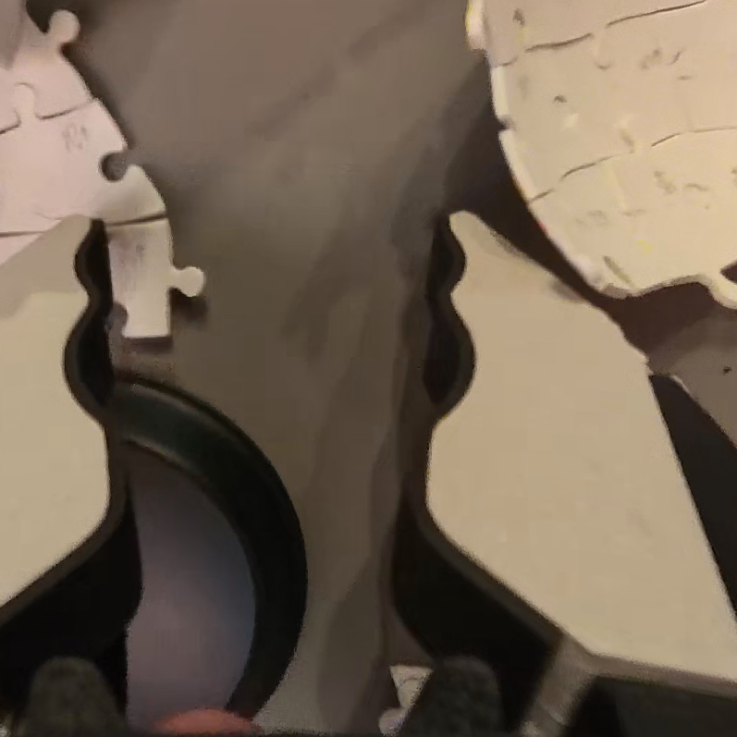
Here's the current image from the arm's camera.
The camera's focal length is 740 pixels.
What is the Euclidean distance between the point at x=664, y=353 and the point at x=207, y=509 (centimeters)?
~10.0 centimeters
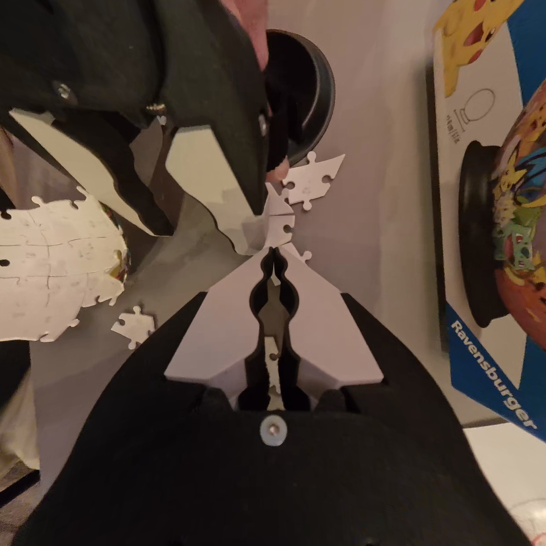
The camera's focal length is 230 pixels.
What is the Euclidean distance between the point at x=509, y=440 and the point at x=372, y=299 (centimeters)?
~10.6 centimeters
